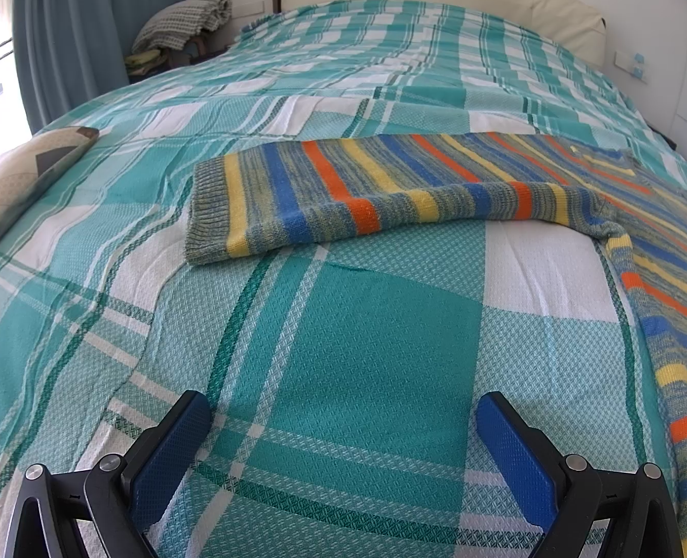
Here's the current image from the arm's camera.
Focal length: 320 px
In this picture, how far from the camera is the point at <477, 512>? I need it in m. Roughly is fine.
Around 0.06 m.
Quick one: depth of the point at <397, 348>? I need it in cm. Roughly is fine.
The camera is 10 cm from the point at <397, 348>.
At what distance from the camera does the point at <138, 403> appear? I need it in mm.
Its depth is about 86 mm.
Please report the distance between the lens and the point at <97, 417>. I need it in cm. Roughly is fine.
8 cm or so.
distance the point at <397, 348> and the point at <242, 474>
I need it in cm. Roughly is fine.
roughly 6 cm
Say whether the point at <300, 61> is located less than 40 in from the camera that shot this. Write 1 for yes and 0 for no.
1
